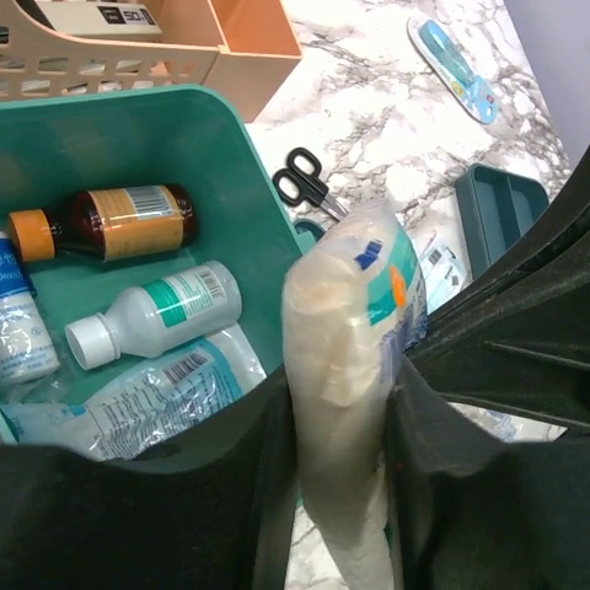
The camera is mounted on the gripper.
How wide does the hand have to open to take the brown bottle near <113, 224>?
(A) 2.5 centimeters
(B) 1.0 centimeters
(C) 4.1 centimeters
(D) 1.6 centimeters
C
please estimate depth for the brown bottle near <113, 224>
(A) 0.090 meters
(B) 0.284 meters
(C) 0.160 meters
B
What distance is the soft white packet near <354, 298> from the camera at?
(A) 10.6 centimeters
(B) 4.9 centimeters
A
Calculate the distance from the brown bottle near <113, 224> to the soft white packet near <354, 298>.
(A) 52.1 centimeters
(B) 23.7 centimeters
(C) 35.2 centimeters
B
